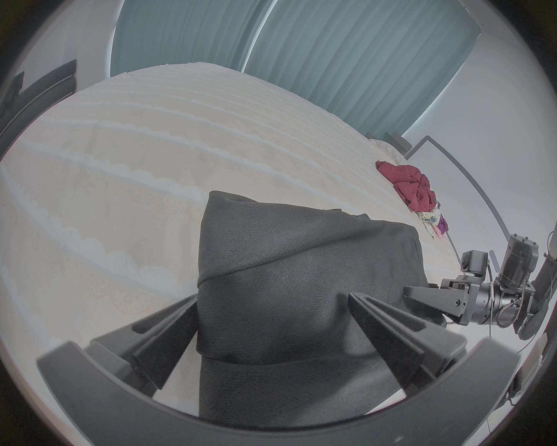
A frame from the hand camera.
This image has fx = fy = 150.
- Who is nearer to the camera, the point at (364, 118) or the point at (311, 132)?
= point at (311, 132)
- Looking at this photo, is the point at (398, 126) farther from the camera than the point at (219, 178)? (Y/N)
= Y
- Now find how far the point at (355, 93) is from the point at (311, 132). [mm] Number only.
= 1325
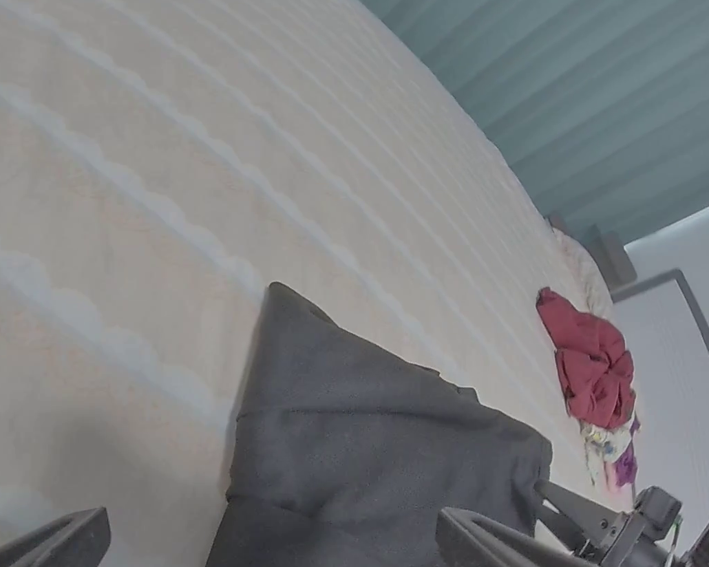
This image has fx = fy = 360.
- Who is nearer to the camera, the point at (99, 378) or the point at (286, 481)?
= point at (99, 378)
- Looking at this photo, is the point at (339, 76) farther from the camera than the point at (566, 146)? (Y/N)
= N
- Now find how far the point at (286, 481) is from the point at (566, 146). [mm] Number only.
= 1817
